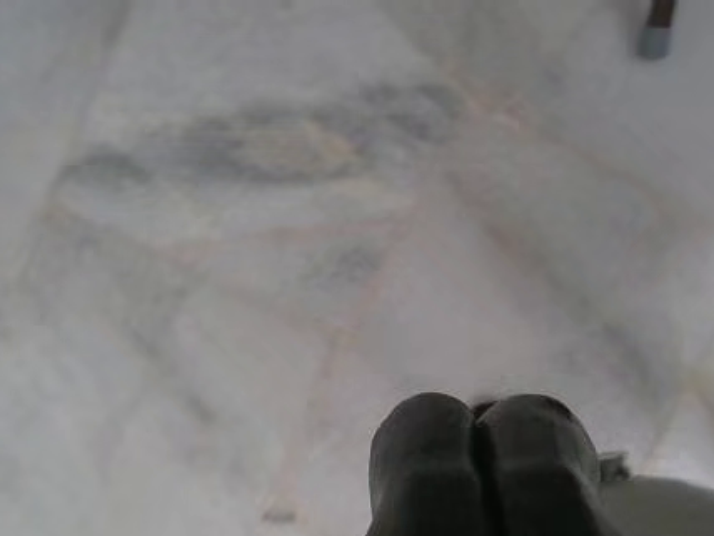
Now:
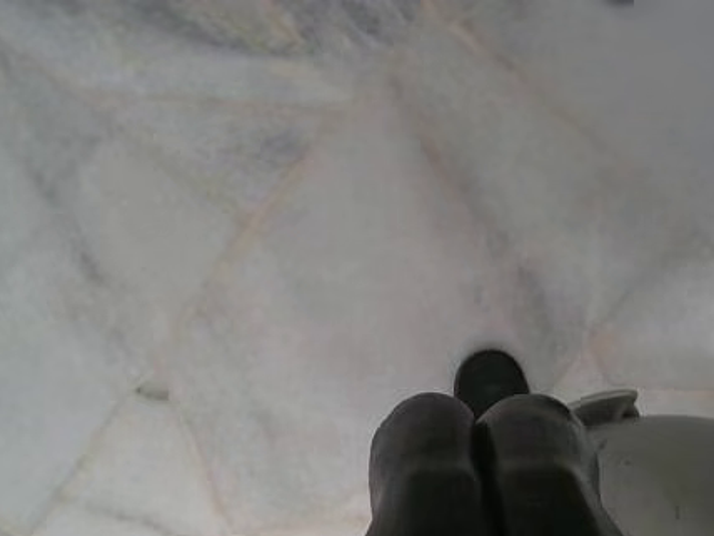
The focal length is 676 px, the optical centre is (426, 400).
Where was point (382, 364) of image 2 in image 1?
hidden
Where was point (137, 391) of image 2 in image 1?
[264, 517]
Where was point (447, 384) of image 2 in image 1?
hidden
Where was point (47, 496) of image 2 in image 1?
out of view
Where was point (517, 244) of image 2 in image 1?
[601, 304]
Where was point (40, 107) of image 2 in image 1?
[128, 273]
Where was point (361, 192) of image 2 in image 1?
[441, 287]
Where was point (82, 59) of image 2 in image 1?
[159, 221]
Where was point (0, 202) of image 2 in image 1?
[107, 367]
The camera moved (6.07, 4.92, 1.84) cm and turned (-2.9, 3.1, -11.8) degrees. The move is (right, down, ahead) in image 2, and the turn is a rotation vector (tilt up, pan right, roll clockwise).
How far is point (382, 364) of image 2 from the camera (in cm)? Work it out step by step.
Match in image 1: hidden, so can't triangulate
Depth ≈ 60.2 cm
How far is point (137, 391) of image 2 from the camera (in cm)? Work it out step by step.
Match in image 1: (264, 517)
Lens distortion: small
Corrected for the turn = (264, 517) rotated by (2.9, -3.1, 11.8) degrees = (209, 444)
Shift in x = 209 - 137 = 72 px
Pixels from centre = 209 - 426 = -217 px
Depth = (focal length * move right - pixels from centre * move ahead) / shift = (676 * 6.07 - (-217) * 1.84) / 72 = (4103.32 - (-399.28)) / 72 = 4502.6 / 72 = 62.5 cm
